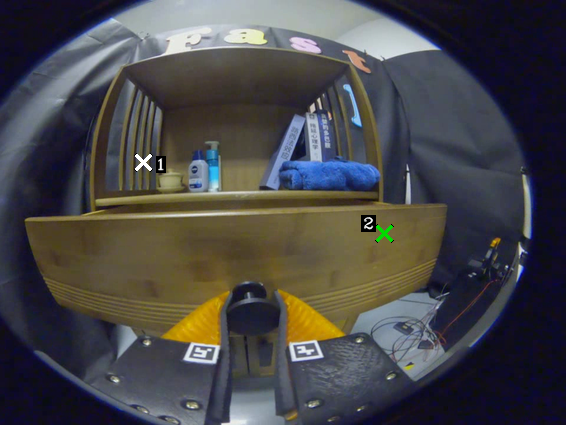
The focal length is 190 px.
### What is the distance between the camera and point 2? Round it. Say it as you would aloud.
seventeen centimetres

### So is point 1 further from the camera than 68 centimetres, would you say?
no

